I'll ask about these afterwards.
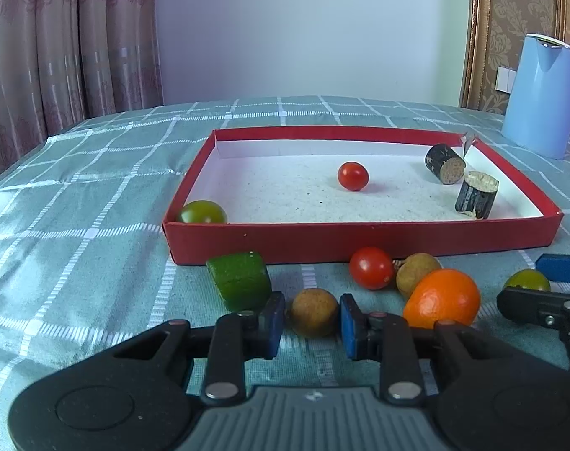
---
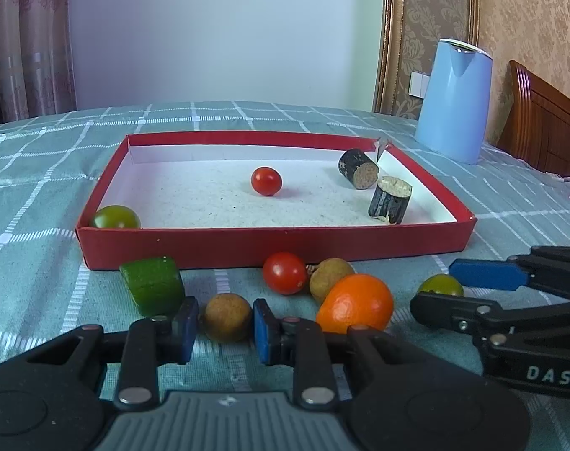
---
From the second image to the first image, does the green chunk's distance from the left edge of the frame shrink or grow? grow
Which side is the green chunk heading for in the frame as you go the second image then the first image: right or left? right
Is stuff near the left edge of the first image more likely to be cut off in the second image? yes
